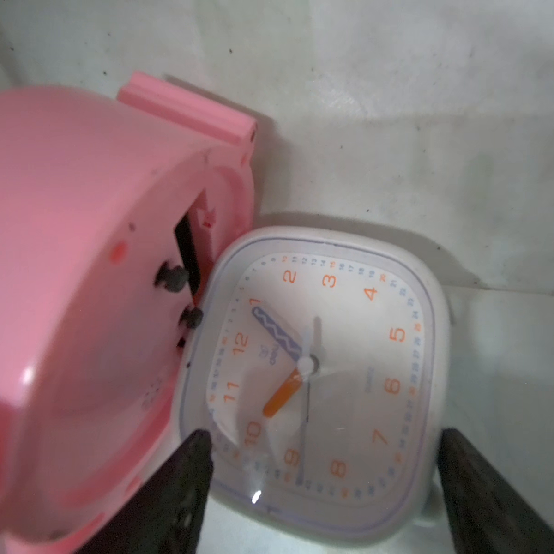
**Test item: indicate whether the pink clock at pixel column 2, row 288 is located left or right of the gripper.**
Left.

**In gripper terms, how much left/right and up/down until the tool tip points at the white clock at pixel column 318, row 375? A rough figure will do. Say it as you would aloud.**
One millimetre right, then nine millimetres up.

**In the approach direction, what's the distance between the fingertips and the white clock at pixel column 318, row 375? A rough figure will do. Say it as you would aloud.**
Nineteen millimetres.

